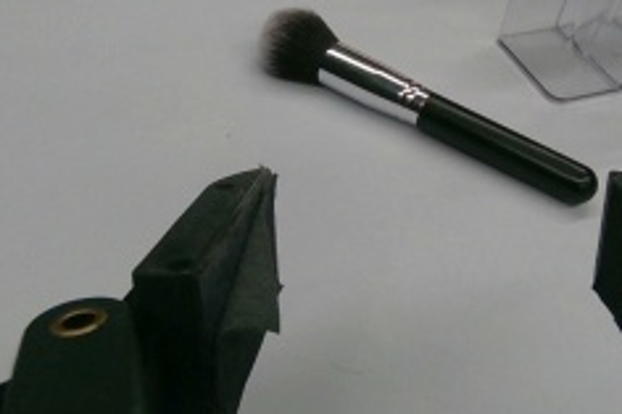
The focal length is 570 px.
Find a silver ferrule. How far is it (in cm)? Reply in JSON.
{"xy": [351, 72], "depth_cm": 25.4}
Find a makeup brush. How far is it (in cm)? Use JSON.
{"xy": [307, 56], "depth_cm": 25.6}
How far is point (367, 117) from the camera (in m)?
0.26
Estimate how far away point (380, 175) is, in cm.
23.5
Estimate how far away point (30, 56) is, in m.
0.25
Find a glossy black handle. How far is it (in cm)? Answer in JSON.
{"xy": [462, 127], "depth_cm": 24.3}
